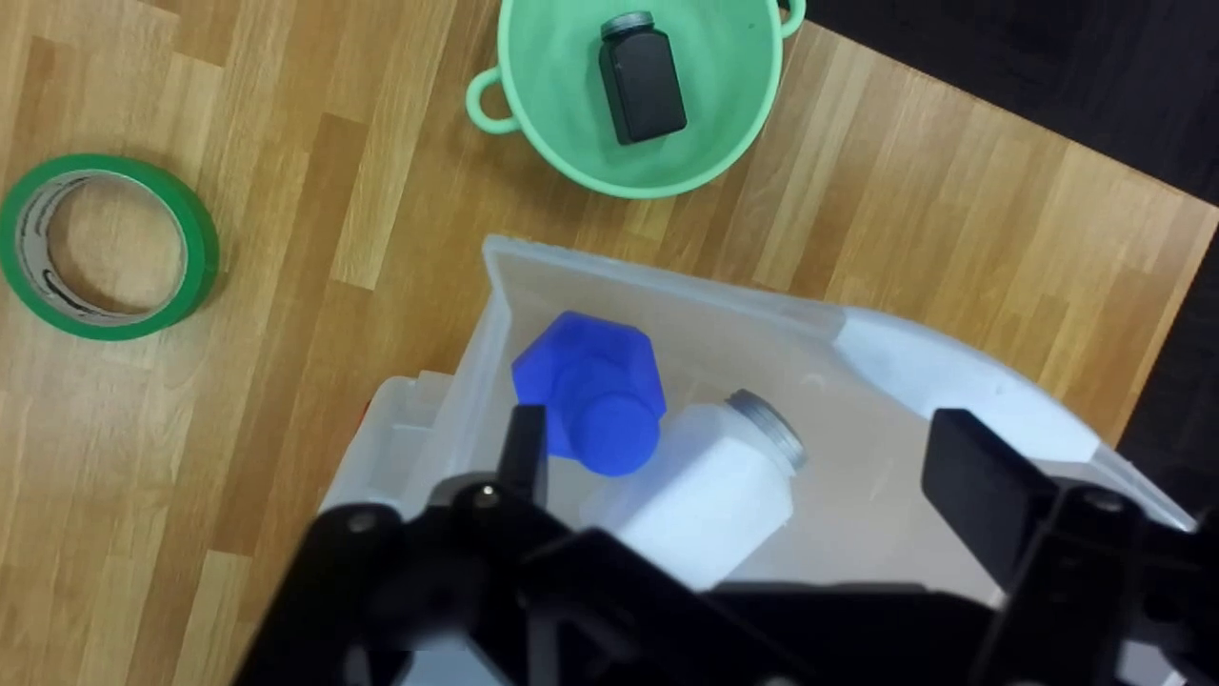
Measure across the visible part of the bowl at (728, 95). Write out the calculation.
Actual size ≈ 17.2 cm
Opposite edges: (465, 100), (774, 100)
Size in pixels = 774 - 465 = 309 px
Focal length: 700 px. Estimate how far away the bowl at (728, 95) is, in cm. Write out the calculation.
Distance from the camera = focal length × actual size / size in pixels = 700 × 17.2 / 309 = 39.0 cm
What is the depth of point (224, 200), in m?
0.40
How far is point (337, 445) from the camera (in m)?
0.45
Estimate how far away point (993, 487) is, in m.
0.13
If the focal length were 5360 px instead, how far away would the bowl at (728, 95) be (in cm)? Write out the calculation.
Distance from the camera = focal length × actual size / size in pixels = 5360 × 17.2 / 309 = 298.4 cm
